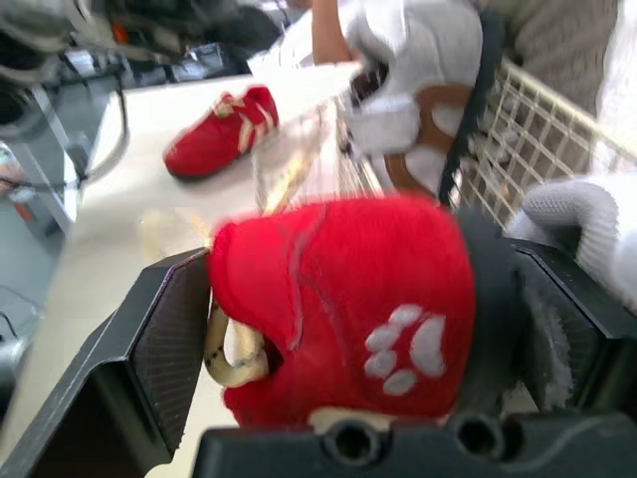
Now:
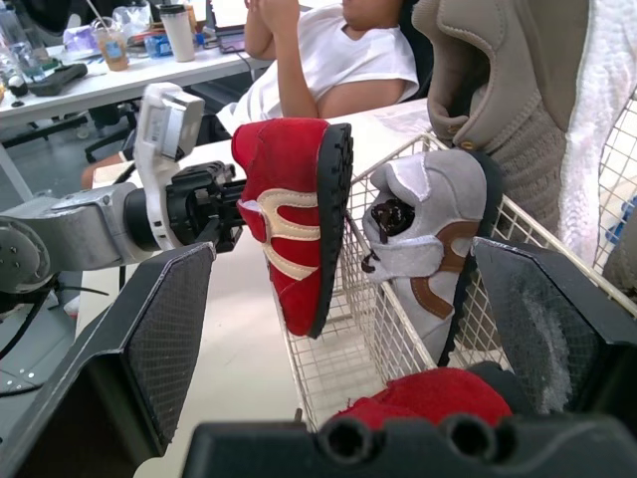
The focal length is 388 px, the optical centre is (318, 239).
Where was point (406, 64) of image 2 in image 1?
hidden
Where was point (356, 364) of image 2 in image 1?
hidden
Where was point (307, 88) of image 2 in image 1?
[341, 38]
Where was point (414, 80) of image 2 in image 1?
hidden
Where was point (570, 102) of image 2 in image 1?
out of view
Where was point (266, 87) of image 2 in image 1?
[300, 36]
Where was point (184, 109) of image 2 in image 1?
out of view
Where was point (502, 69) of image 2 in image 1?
out of view
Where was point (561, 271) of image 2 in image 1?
on the gripper
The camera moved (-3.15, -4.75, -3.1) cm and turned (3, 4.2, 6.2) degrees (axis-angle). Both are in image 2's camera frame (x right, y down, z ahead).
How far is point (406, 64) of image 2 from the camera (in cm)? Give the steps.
Match in image 1: hidden, so can't triangulate
Estimated depth ≈ 90.8 cm
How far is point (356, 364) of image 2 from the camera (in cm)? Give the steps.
Match in image 1: hidden, so can't triangulate
Estimated depth ≈ 35.0 cm
